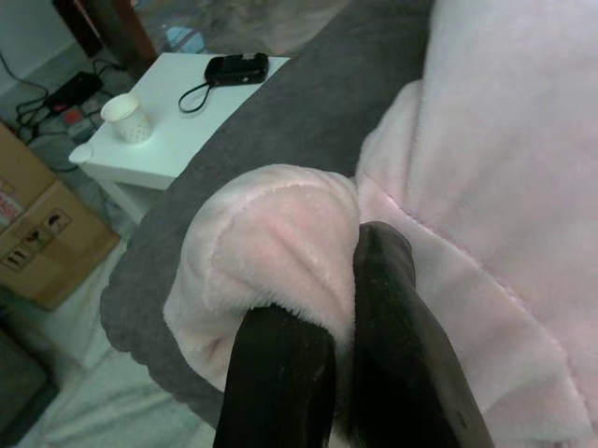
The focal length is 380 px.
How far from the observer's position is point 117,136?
2.376 feet

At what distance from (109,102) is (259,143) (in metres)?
0.527

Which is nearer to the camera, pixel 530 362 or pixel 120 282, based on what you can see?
pixel 530 362

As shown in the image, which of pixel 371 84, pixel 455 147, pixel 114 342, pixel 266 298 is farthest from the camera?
pixel 371 84

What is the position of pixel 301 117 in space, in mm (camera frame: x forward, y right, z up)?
(300, -1, 82)

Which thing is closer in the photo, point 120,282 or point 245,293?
point 245,293

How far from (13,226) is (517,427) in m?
0.978

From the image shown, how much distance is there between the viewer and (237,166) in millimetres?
281

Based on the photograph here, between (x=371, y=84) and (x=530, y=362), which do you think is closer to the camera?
(x=530, y=362)

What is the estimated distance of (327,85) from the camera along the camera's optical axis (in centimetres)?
32.0

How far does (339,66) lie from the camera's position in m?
0.334

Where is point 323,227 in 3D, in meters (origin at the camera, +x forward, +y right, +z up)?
(0.067, 0.004, -0.001)

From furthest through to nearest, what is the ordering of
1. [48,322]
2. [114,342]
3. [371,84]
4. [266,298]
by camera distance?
[48,322], [371,84], [114,342], [266,298]

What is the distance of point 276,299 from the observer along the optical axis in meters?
0.060

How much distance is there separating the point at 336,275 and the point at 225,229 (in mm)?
20

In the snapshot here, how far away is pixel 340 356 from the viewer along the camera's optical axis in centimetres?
6.2

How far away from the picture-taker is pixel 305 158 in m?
0.276

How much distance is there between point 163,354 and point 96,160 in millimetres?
596

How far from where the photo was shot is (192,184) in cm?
28.8

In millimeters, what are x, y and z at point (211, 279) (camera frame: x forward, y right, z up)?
(64, -15, -10)

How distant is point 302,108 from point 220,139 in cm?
7.0

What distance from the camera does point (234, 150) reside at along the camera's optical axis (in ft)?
0.963

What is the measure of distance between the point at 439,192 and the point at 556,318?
3.7 cm
